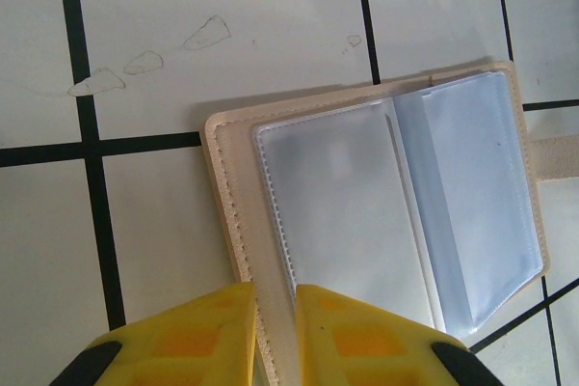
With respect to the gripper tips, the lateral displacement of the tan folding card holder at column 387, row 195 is 4.1 cm to the right.
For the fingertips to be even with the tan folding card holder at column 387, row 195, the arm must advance 4.9 cm.
